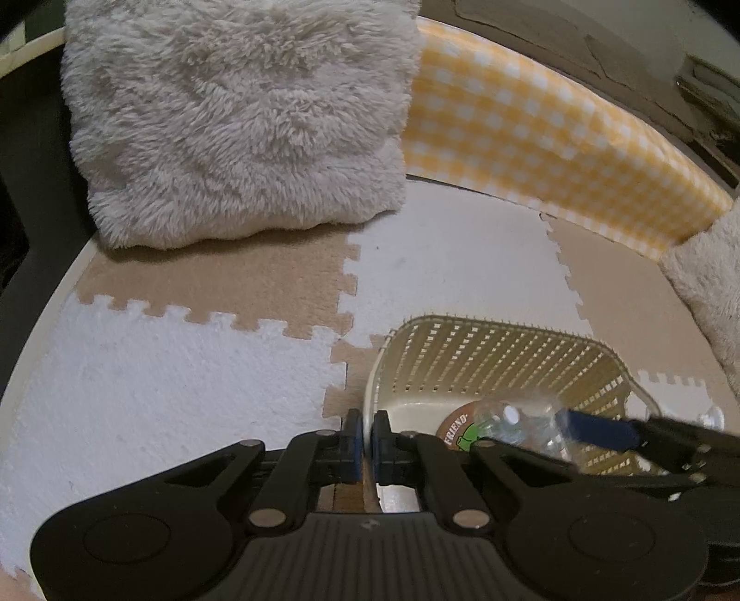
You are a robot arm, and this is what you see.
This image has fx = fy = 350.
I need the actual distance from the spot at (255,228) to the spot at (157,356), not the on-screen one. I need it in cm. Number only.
15.5
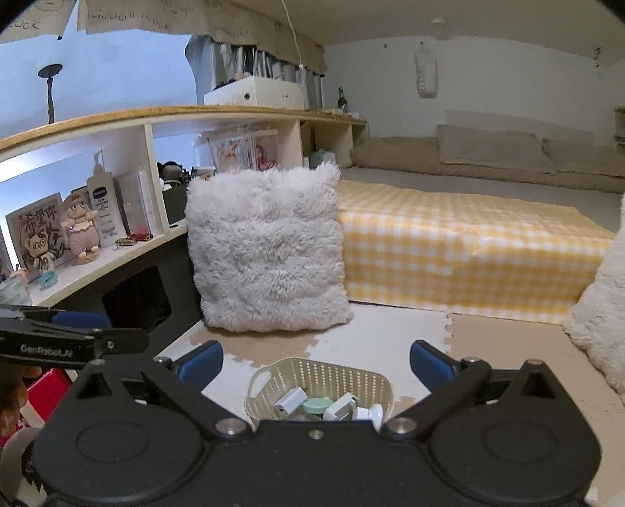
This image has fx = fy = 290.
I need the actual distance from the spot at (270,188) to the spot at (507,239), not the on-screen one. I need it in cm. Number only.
52.9
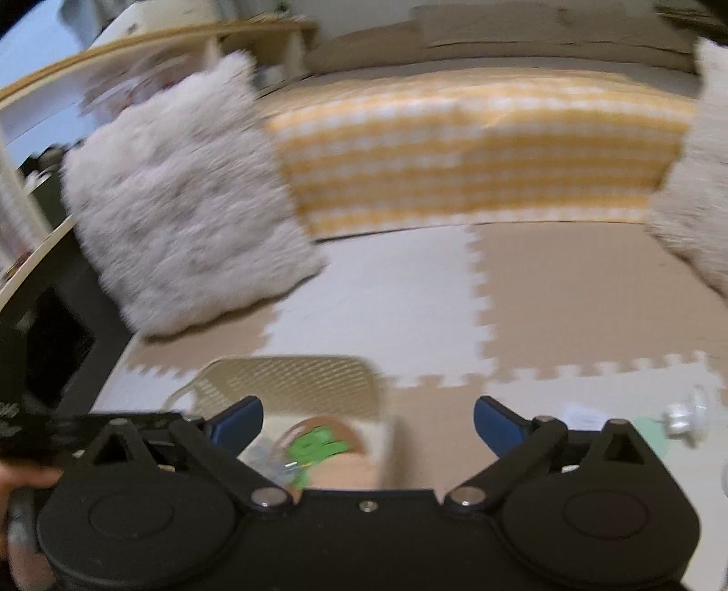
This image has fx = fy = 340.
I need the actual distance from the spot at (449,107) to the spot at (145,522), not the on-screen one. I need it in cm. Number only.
48.2
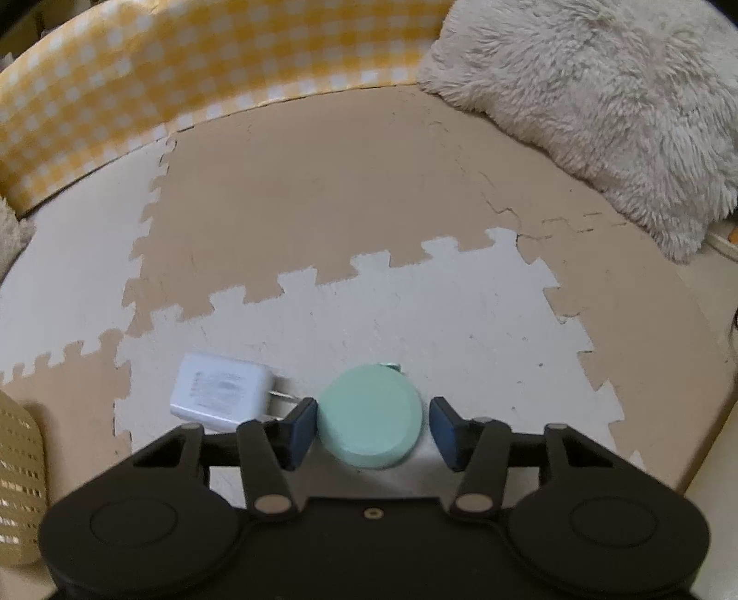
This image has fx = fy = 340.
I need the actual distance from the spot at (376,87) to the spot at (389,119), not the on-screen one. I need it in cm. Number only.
9.8
